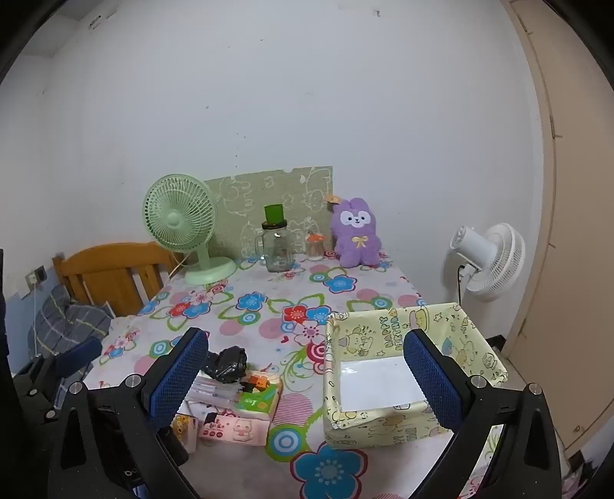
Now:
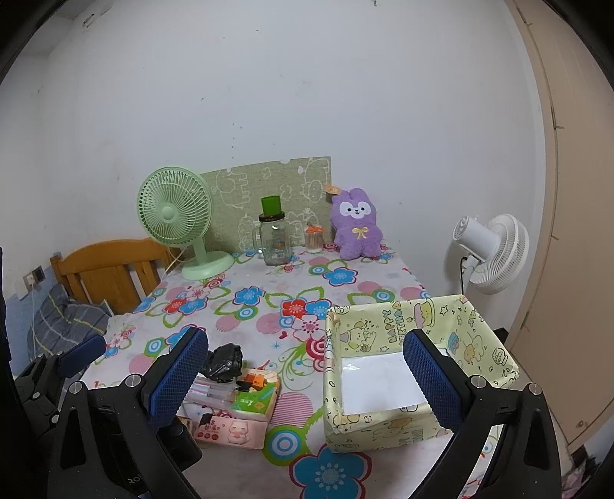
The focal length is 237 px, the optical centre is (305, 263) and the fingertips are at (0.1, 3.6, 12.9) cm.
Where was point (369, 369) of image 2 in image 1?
[366, 372]
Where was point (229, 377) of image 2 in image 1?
[234, 378]
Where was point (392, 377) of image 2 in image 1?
[388, 380]
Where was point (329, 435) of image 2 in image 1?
[328, 432]
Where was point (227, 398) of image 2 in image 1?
[232, 398]
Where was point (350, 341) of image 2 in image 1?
[349, 346]
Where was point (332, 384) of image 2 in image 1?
[332, 384]
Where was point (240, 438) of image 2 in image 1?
[244, 436]
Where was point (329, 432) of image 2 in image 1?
[328, 428]
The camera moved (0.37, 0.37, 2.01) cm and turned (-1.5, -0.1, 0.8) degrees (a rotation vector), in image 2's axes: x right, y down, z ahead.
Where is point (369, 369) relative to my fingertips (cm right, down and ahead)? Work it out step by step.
Match in image 1: (366, 372)
Lens distortion: too large to triangulate
Depth by eye ≈ 29.2 cm
Right of the camera ≈ 8.8 cm
Down from the camera ≈ 14.5 cm
From the fingertips = (right, down, depth) − fingertips = (8.8, 14.5, 29.2) − (0.1, 3.6, 12.9) = (8.7, 10.9, 16.3) cm
If I closed now, would that point be between the fingertips? no
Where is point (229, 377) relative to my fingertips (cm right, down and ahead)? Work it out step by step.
Match in image 1: (234, 378)
Lens distortion: too large to triangulate
Depth by eye ≈ 25.5 cm
Right of the camera ≈ -9.3 cm
Down from the camera ≈ 14.0 cm
From the fingertips = (right, down, depth) − fingertips = (-9.3, 14.0, 25.5) − (0.1, 3.6, 12.9) = (-9.4, 10.4, 12.6) cm
If I closed now, would that point be between the fingertips? no
